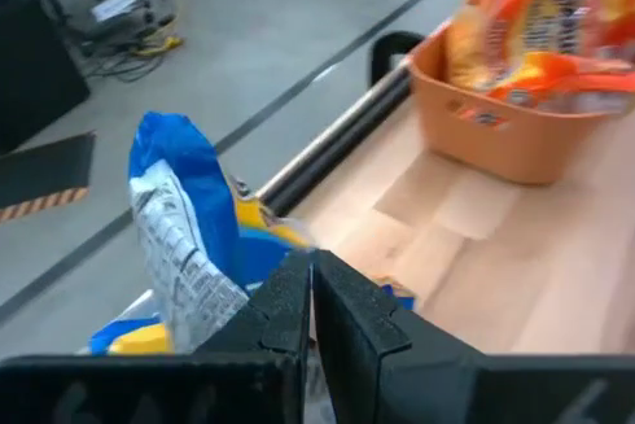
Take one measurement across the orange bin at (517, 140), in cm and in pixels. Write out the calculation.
Real size ≈ 13.1 cm
Edges: (411, 72), (571, 158)
Apparent size = √((571 - 411)² + (158 - 72)²) = 182 px
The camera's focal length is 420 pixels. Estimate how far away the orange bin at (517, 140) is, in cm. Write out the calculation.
Depth = focal length × real size / apparent size = 420 × 13.1 / 182 = 30.2 cm
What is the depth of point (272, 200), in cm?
34.9
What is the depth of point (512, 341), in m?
0.25
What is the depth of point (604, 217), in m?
0.29
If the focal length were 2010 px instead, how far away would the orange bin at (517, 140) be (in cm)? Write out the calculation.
Depth = focal length × real size / apparent size = 2010 × 13.1 / 182 = 144.7 cm
